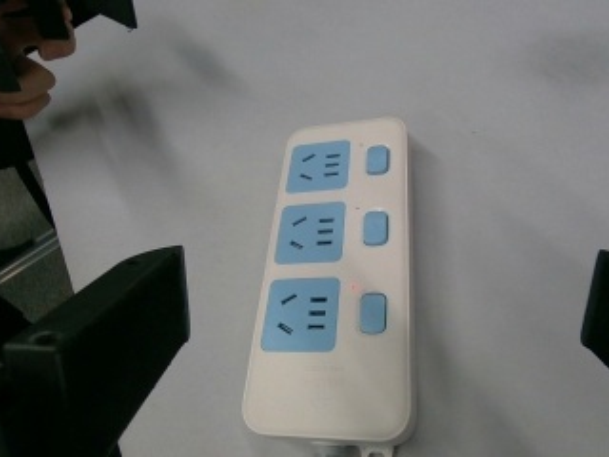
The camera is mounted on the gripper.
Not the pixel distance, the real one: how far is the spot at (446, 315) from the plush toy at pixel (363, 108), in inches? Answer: can't see any plush toy
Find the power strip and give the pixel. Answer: (335, 277)
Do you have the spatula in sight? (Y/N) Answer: N
